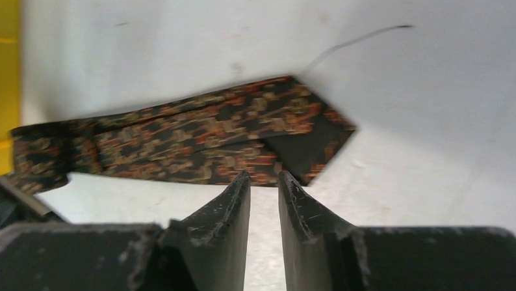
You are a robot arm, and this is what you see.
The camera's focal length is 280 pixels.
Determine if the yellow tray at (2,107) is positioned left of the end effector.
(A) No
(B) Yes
(B) Yes
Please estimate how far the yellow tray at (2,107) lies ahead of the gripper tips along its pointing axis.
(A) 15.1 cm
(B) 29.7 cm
(A) 15.1 cm
